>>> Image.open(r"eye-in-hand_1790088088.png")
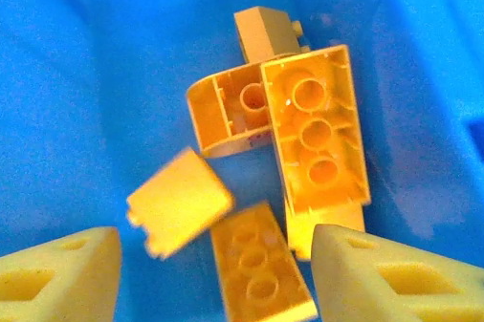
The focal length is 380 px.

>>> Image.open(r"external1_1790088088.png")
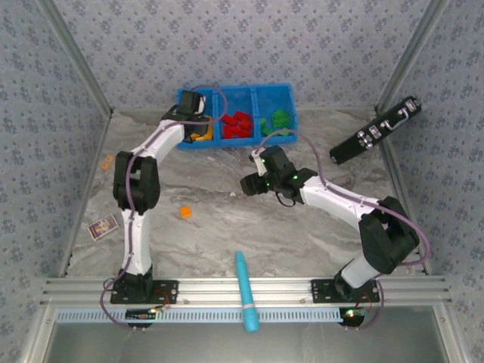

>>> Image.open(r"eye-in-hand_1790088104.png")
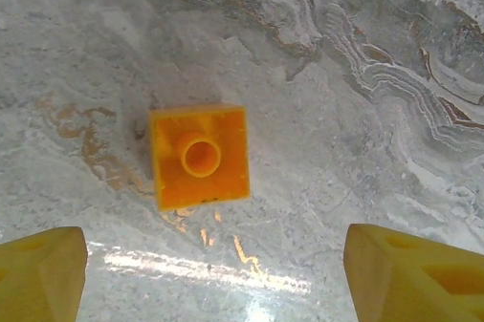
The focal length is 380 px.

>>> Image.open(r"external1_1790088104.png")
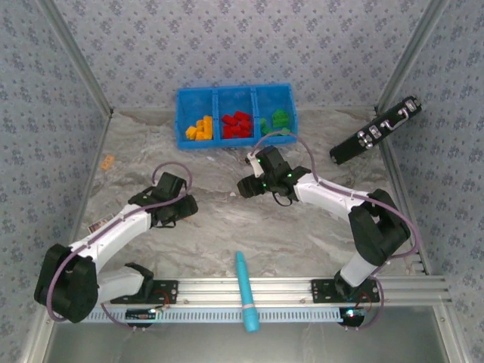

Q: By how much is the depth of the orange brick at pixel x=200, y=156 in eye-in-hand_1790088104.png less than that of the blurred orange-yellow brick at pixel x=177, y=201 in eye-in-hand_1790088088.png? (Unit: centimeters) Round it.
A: 4 cm
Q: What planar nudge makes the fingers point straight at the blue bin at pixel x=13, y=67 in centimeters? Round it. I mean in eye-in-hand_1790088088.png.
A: left 8 cm, up 2 cm
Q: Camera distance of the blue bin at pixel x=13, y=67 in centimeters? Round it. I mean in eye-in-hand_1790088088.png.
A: approximately 15 cm
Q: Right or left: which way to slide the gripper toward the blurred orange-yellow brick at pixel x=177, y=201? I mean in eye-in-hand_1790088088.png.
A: left
